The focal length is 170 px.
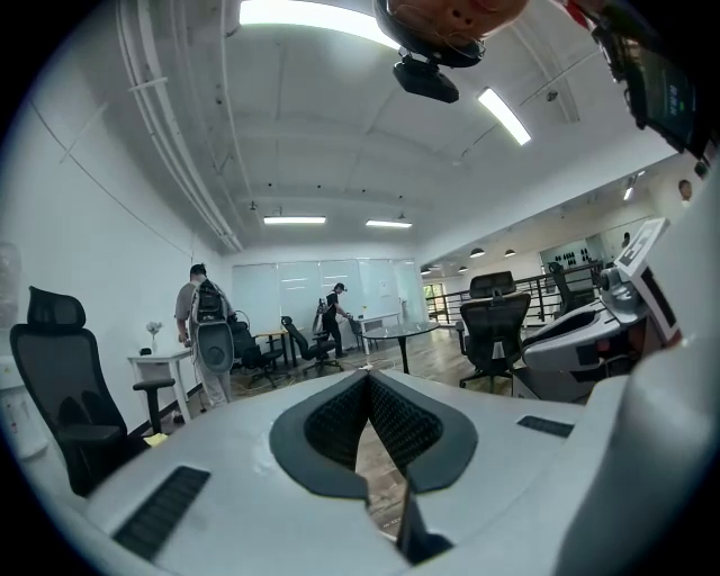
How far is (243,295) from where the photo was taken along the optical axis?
3363 millimetres

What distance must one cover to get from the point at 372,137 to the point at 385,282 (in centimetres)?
356.9

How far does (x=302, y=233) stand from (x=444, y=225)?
12.801ft

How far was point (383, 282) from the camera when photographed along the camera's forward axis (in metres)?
4.89

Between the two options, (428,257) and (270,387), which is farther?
(428,257)

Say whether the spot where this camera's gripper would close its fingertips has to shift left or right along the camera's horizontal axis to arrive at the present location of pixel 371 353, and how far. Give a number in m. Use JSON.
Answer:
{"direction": "right", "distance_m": 0.130}

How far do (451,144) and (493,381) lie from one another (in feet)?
12.57

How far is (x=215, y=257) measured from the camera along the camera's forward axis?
288.7 centimetres

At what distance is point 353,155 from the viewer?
2647 millimetres

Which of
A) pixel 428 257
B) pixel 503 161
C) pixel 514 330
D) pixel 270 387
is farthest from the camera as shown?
pixel 428 257

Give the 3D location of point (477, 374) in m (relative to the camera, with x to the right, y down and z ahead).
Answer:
(1.089, 0.843, 1.364)

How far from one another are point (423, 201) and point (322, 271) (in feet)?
11.20

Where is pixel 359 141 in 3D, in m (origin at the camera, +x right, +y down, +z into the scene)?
(-0.090, -2.333, 2.211)

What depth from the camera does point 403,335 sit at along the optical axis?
1.30m

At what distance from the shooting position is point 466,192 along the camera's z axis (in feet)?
11.62

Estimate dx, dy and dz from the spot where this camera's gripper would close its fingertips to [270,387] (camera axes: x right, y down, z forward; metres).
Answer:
(-1.330, 1.353, 1.884)

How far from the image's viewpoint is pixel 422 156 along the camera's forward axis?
8.747 feet

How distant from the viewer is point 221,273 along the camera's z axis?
3.09 m

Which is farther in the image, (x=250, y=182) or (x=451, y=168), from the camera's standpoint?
(x=451, y=168)

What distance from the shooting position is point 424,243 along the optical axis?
5194 mm

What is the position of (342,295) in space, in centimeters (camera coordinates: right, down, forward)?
(-57.5, 20.5, 430.6)

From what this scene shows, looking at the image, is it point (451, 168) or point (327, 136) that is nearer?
point (327, 136)

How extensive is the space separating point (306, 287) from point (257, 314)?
4.284ft

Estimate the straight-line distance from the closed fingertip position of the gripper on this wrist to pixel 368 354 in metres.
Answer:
3.48

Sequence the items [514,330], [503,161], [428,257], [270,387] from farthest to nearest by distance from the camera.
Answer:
1. [428,257]
2. [503,161]
3. [270,387]
4. [514,330]

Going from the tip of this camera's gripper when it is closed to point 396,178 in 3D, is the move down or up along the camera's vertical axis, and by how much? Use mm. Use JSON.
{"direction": "up", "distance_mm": 2497}

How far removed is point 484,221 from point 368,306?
354.8 cm
